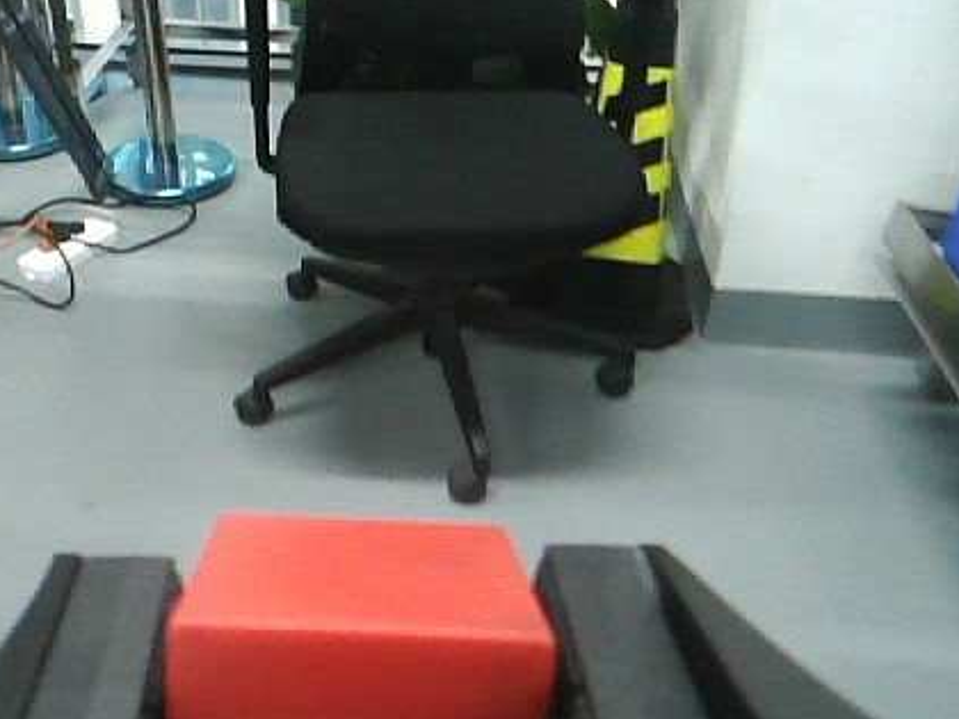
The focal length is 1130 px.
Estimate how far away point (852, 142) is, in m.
1.73
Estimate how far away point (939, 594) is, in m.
1.43
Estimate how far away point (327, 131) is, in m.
1.60
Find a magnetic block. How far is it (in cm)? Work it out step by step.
Location: (361, 663)
Opposite edges: (167, 709), (548, 712)
Size in the image = sqrt((548 - 167)^2 + (712 - 709)^2) = 381 px
Real size: about 3.1 cm
Distance from the camera = focal length * real size / size in the image = 1130 * 3.1 / 381 = 9.2 cm
